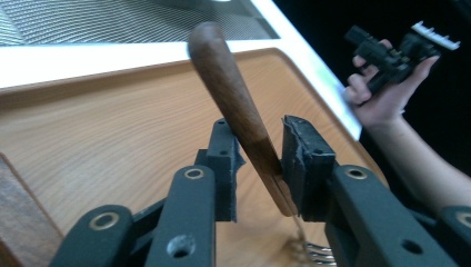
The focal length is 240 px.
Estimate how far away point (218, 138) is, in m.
0.09
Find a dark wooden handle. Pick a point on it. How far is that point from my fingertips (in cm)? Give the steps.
Where the fingertips would meet: pixel (256, 137), depth: about 11.2 cm
Dark wooden handle: pixel (211, 56), depth: about 7.3 cm
Forward = object depth - fingertip depth = 7.3 - 11.2 = -3.9 cm
Right of the fingertips: about -1.7 cm
Down from the fingertips: about -2.5 cm
Total distance = sqrt(forward^2 + right^2 + down^2) = sqrt((-3.9)^2 + (-1.7)^2 + (-2.5)^2) = 4.9 cm
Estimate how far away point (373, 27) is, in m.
1.03
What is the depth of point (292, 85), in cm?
34.8
